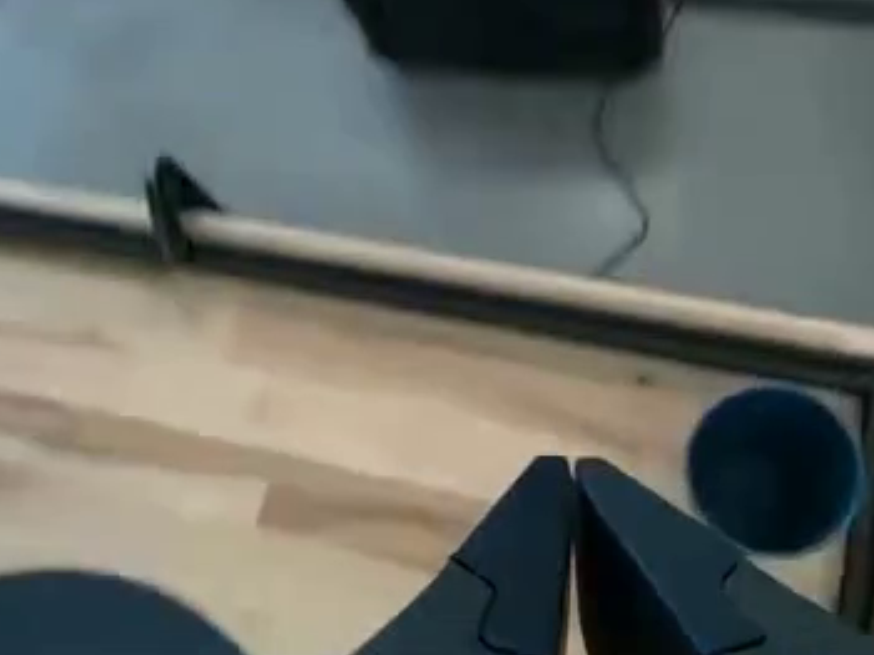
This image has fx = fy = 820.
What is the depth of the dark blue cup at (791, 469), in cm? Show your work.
Actual size ≈ 8.8 cm
Edge pixels: (688, 469), (862, 469)
Apparent size = 862 - 688 = 174 px
Depth = focal length × actual size / apparent size = 820 × 8.8 / 174 = 41.5 cm
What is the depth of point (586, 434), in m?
0.486
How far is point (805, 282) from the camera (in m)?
1.293
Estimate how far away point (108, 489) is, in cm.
51.2
